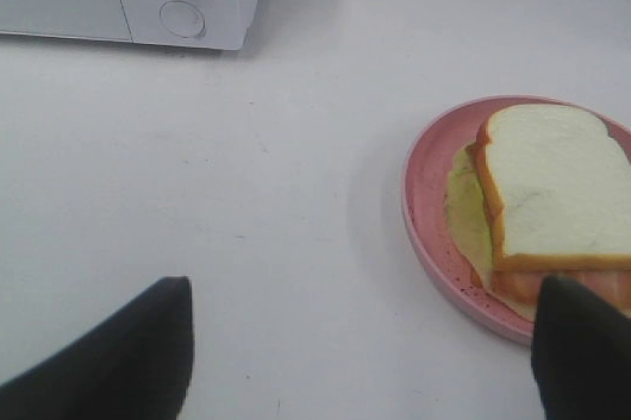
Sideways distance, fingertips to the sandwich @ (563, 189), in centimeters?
Right 13.6 centimeters.
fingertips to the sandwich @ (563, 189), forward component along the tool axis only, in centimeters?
25.9 centimeters.
